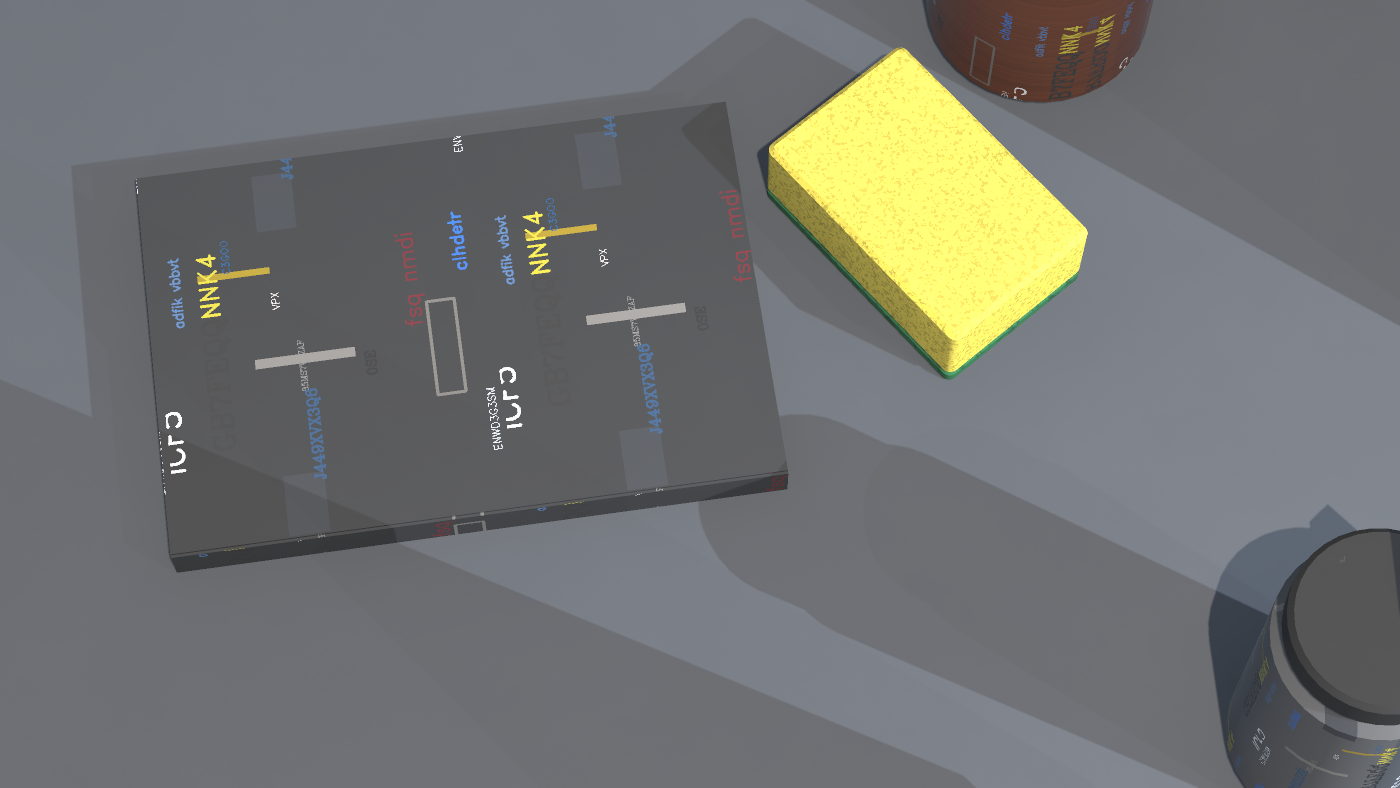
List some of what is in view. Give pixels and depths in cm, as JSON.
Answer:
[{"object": "sponge", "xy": [925, 212], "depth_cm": 125.1}]

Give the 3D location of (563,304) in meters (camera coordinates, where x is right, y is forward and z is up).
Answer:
(-0.050, 1.261, 0.033)

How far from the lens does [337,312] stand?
49.61 inches

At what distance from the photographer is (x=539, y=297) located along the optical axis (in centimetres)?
126.2

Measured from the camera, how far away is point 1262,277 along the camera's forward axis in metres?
1.283

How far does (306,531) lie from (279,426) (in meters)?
0.042

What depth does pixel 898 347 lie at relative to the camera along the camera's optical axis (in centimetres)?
127.2

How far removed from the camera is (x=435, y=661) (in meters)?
1.224

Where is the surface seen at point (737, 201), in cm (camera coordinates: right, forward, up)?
(1.4, 127.8, 7.2)

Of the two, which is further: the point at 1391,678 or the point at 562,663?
the point at 562,663

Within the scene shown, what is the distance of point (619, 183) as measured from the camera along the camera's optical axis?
128.1 cm

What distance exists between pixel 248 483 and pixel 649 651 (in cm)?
15.6

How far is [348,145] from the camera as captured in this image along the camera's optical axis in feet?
4.283

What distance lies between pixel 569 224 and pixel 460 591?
5.69 inches

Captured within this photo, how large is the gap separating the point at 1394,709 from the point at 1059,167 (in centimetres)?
29.8

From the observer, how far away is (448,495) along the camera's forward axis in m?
1.232

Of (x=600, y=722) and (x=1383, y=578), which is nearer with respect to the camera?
(x=1383, y=578)
